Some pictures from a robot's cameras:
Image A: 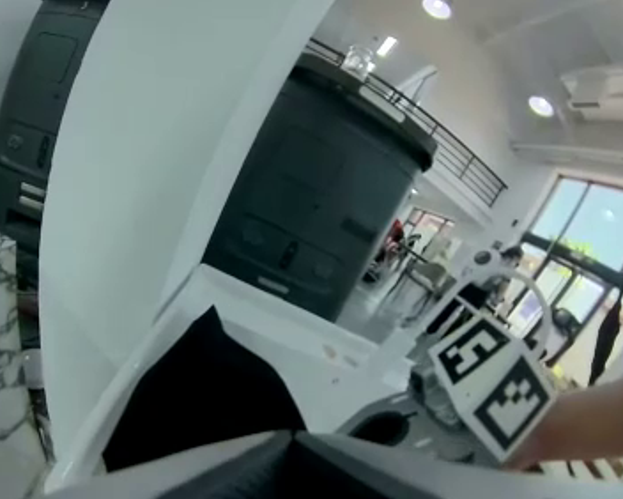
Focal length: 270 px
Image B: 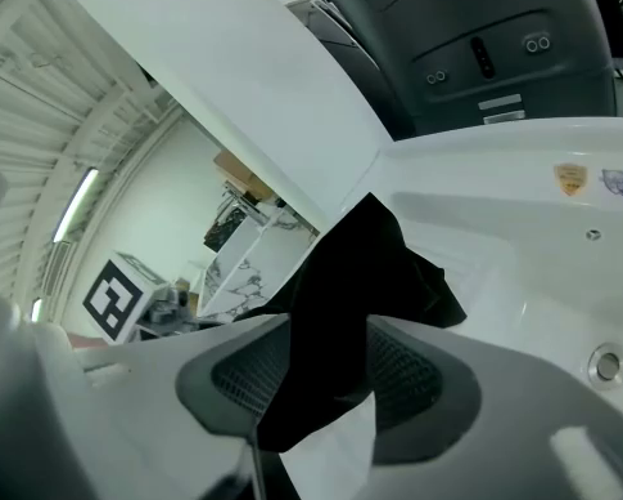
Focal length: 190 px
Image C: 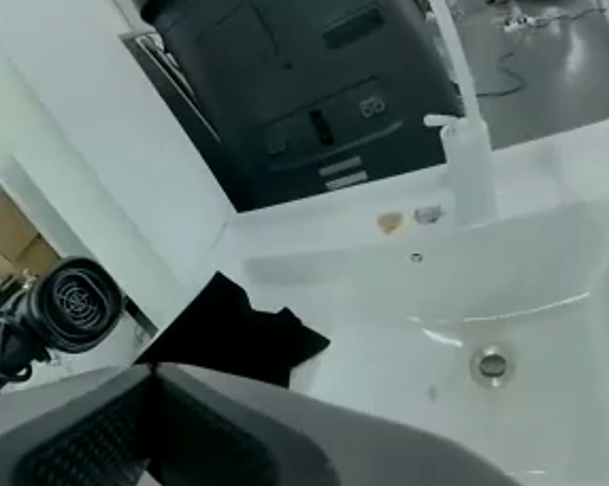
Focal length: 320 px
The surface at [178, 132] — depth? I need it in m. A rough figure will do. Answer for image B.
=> 2.90
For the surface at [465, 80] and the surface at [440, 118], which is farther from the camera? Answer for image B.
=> surface at [440, 118]
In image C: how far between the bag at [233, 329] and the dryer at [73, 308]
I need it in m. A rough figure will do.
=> 0.28
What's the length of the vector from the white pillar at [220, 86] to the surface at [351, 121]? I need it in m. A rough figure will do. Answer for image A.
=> 0.50
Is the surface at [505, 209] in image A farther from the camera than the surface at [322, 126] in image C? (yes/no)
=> yes
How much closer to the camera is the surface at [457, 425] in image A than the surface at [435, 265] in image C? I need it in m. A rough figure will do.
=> 0.33
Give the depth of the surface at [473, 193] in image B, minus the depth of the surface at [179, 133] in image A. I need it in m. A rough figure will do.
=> -0.10
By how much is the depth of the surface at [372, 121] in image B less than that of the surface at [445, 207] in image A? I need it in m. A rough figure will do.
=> 5.93
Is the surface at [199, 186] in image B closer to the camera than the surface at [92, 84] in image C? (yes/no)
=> no
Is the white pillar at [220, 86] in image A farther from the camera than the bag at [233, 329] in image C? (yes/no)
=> no
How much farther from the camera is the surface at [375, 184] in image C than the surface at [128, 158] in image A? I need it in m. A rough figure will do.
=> 0.28
